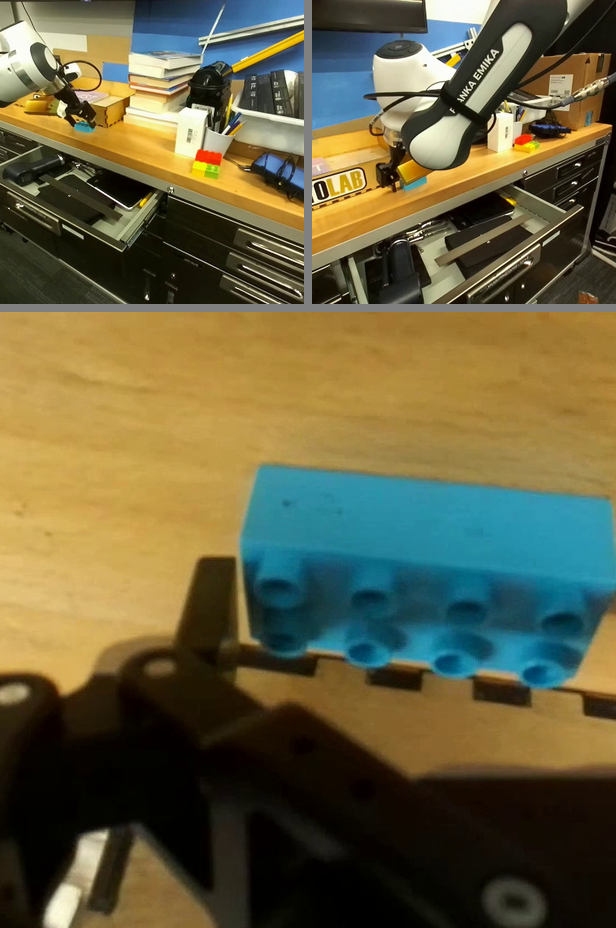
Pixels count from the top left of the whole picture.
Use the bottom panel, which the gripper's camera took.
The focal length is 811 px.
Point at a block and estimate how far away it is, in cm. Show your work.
Pixel: (434, 533)
Edge pixels: (239, 557), (613, 597)
Apparent size = sqrt((613 - 239)^2 + (597 - 557)^2) = 376 px
Real size ≈ 6.3 cm
Distance = focal length * real size / apparent size = 811 * 6.3 / 376 = 13.6 cm
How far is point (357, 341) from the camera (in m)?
0.126
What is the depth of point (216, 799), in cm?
9.5
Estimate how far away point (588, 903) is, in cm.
7.6
